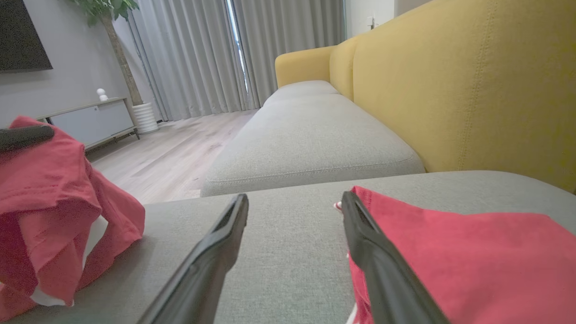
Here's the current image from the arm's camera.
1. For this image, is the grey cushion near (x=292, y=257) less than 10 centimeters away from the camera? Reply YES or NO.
NO
